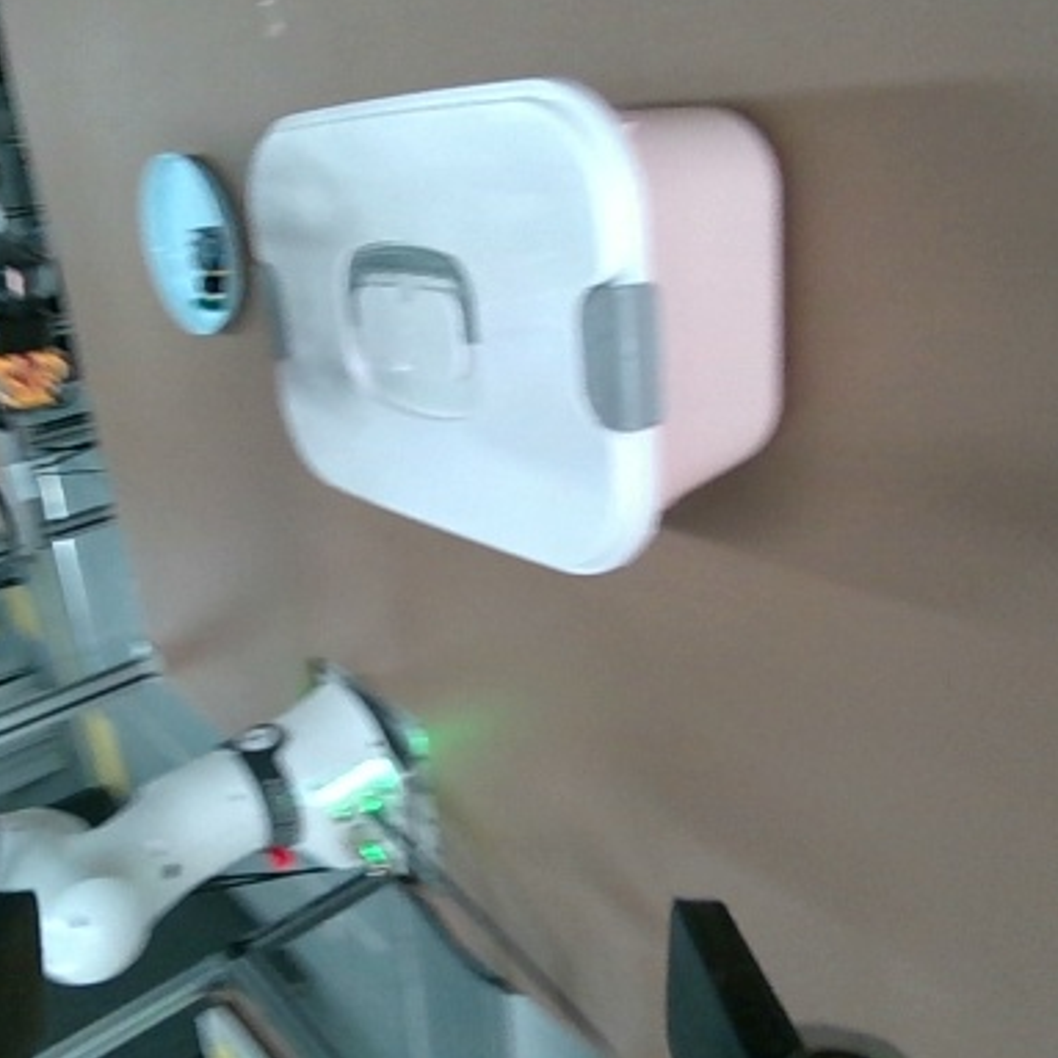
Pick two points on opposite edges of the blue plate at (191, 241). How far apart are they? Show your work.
True span ≈ 18.4 cm
Opposite edges: (169, 152), (214, 332)
Apparent span = sqrt((214 - 169)^2 + (332 - 152)^2) = 186 px
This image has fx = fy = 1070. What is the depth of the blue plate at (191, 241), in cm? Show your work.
Depth = focal length * true span / apparent span = 1070 * 18.4 / 186 = 105.8 cm
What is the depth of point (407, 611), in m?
1.00
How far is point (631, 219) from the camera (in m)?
0.45
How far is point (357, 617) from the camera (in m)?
1.09
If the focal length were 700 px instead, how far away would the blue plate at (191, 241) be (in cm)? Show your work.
Depth = focal length * true span / apparent span = 700 * 18.4 / 186 = 69.2 cm
